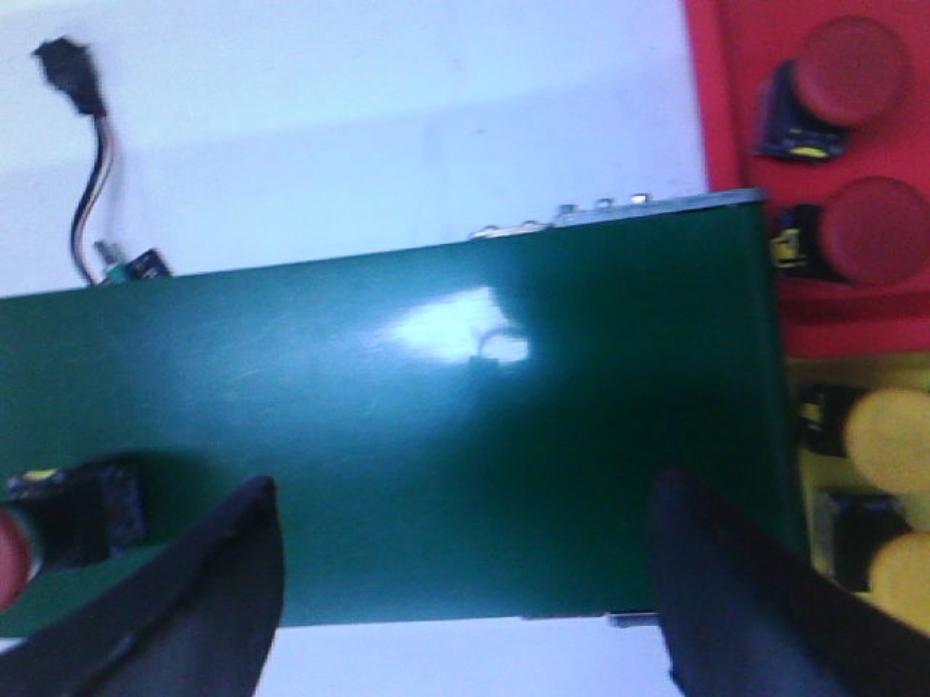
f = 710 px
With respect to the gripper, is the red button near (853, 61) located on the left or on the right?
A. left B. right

B

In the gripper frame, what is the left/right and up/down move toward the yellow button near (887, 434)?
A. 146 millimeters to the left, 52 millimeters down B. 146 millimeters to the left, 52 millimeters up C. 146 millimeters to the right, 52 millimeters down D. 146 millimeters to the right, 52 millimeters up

C

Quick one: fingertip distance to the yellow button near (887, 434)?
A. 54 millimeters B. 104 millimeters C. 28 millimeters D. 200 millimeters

D

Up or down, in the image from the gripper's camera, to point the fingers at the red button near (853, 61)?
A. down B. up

B

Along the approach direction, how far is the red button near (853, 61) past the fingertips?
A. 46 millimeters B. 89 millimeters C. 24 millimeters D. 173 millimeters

D

